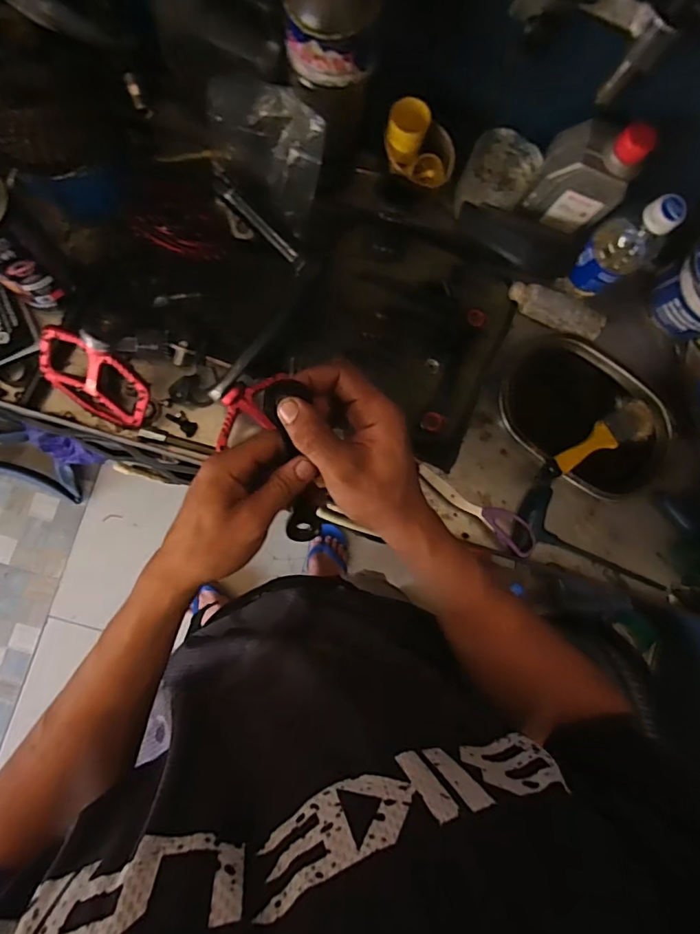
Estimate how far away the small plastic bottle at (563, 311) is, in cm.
60.1
